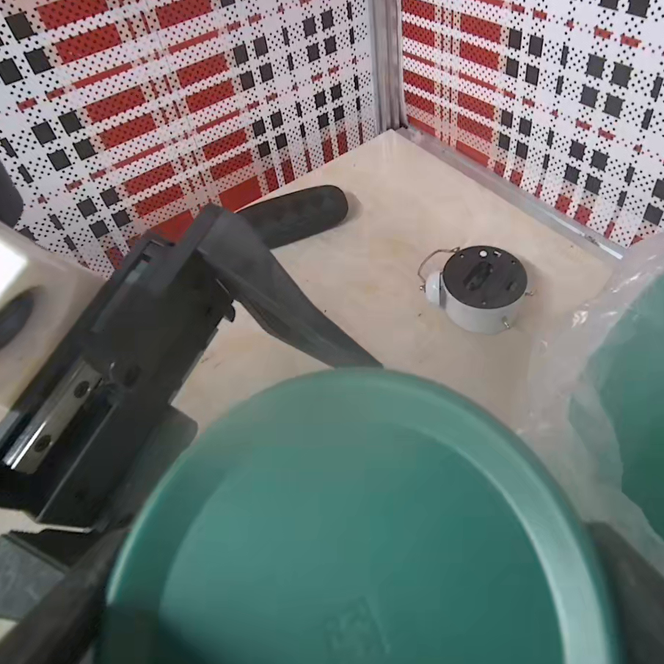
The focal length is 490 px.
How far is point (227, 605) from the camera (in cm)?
8.0
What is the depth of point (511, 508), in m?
0.08
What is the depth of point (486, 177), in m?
0.73
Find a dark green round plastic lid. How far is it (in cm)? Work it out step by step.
Position in the image: (351, 545)
Edge pixels: (122, 553), (595, 553)
Size in the image = 595 − 122 = 473 px
Real size ≈ 7.8 cm
Depth = focal length × real size ÷ size in the image = 490 × 7.8 ÷ 473 = 8.1 cm
